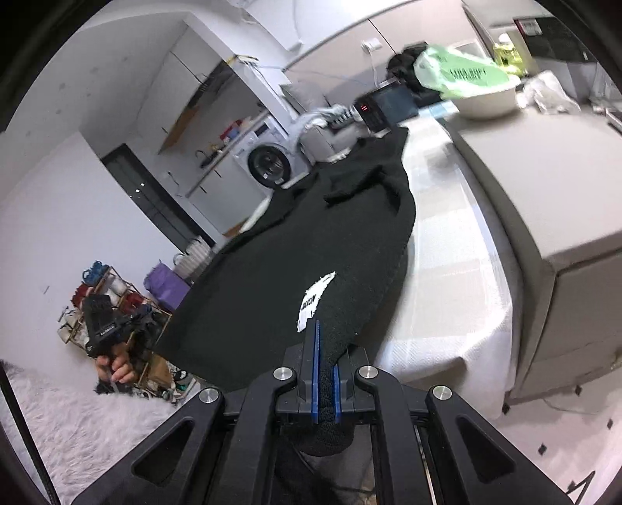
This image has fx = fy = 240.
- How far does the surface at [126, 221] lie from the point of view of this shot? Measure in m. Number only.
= 1.76
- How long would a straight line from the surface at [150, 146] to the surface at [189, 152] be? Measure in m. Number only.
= 0.72
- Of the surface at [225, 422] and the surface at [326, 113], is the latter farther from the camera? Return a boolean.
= True
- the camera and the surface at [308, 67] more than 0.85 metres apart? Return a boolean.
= True
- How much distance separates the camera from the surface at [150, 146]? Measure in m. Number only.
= 2.62
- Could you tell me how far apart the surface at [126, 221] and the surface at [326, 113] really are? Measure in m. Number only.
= 2.13
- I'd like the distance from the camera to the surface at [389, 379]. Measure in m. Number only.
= 0.08
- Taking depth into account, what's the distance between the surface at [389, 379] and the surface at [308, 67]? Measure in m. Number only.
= 2.79
